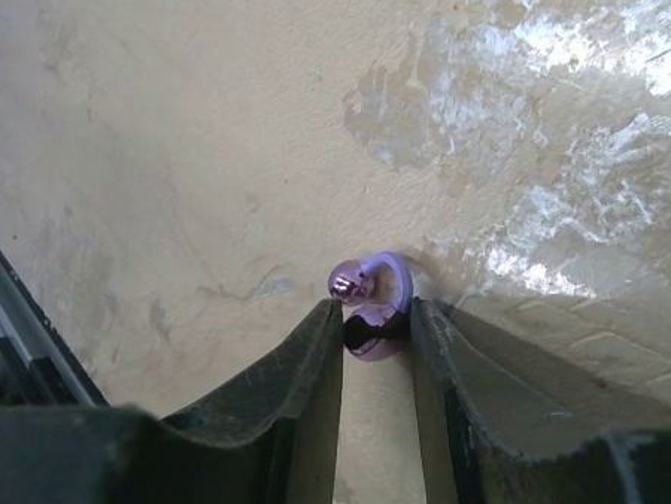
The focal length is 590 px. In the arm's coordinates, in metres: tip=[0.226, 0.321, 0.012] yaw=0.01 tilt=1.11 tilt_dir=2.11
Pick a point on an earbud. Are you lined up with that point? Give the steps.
Earbud: pixel (377, 327)
Spot straight below the gripper: (379, 313)
Gap right in the image ~ 0.003 m
Gap up in the image ~ -0.003 m
Image right, in the arm's axes = (cos(yaw), sin(yaw)) = (cos(0.01), sin(0.01)) = (1.000, 0.010)
Image up, in the arm's axes = (-sin(yaw), cos(yaw)) = (-0.010, 1.000)
Move = gap right * image right + gap up * image up = 0.003 * (1.000, 0.010) + (-0.003) * (-0.010, 1.000) = (0.003, -0.003) m
Goal = tip + move = (0.226, 0.321) + (0.003, -0.003) = (0.229, 0.318) m
Length of the move = sqrt(0.003**2 + (-0.003)**2) = 0.004 m
Lined up (within 0.02 m)? 0.004 < 0.02, so yes
